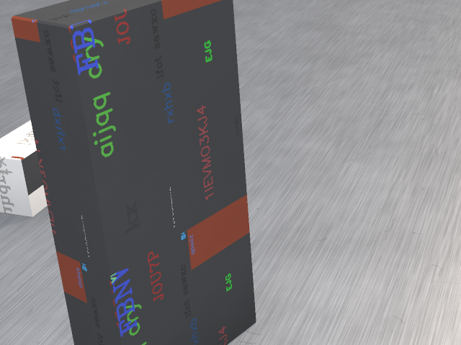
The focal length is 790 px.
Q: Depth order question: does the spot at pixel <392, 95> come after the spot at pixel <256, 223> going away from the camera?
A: yes
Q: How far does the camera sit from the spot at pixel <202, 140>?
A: 338 mm
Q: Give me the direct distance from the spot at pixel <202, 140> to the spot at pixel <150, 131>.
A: 32 mm
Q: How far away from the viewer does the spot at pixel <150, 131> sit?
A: 313 mm
